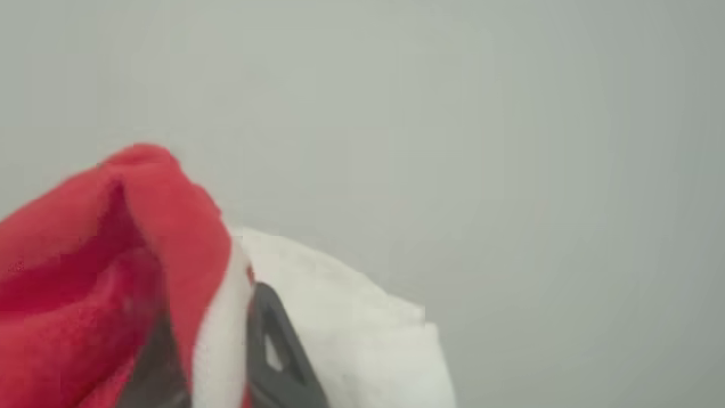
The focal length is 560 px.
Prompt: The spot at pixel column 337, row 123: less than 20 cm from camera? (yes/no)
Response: No.

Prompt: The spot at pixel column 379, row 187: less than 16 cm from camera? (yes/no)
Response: No.

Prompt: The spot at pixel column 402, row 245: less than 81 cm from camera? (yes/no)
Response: Yes.

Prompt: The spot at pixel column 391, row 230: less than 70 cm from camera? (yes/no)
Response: Yes.

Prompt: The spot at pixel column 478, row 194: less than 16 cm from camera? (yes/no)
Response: No.

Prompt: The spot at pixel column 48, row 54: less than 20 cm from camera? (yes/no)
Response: No.

